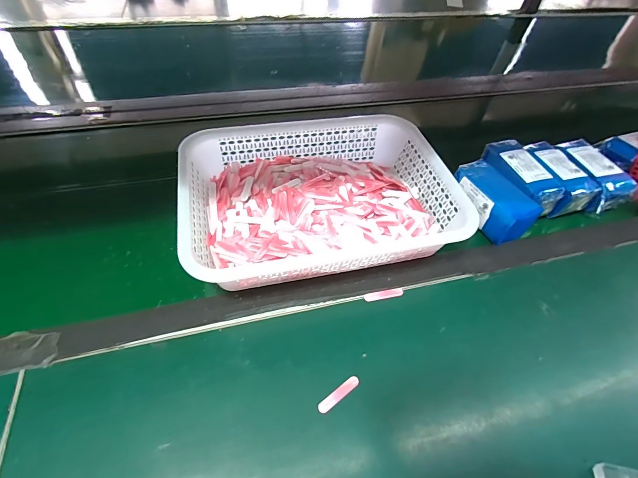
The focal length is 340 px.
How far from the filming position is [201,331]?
38.3 cm

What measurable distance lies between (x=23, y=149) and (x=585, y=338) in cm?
85.6

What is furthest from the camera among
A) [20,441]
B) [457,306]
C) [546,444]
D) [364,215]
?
[364,215]

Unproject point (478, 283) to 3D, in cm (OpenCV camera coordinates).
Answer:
(21.4, 6.0, 45.3)

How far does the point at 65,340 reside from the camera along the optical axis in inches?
14.56

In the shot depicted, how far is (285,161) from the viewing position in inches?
21.10

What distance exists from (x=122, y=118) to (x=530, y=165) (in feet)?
2.35

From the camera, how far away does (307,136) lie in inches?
21.10

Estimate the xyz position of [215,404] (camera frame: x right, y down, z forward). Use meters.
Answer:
(-0.105, 0.168, 0.342)

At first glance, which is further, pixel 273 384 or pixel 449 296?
pixel 449 296

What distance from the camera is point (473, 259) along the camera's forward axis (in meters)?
0.47

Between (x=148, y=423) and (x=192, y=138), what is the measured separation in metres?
0.35

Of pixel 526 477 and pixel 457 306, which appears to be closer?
pixel 526 477

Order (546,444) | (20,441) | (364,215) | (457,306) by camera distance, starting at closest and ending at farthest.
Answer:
(20,441) → (546,444) → (457,306) → (364,215)

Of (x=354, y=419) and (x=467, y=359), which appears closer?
(x=354, y=419)

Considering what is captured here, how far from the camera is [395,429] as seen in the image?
33.7 cm

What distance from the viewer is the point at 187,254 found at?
0.36 m

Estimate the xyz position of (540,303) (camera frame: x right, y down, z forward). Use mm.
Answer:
(287, 84, 437)

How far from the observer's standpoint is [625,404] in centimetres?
36.7

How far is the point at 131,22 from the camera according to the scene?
94.0 cm

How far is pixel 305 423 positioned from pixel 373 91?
69.2 centimetres

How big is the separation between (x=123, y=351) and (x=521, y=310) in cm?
47.5

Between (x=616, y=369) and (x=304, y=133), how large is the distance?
0.51m
